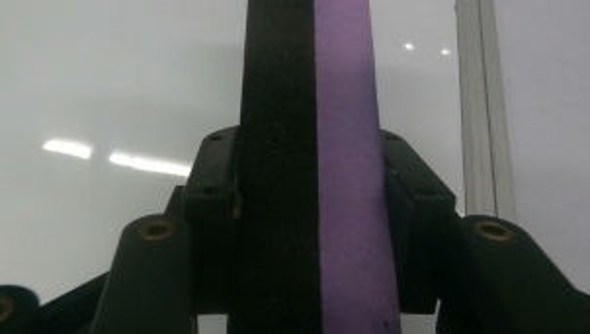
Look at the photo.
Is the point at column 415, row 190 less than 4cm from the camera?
No.
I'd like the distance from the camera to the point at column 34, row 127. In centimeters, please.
18cm.
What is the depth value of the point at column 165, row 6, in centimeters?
21cm.
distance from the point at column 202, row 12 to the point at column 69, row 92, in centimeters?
7cm.
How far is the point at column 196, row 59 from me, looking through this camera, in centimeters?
19cm.
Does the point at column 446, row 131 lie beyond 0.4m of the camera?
No.
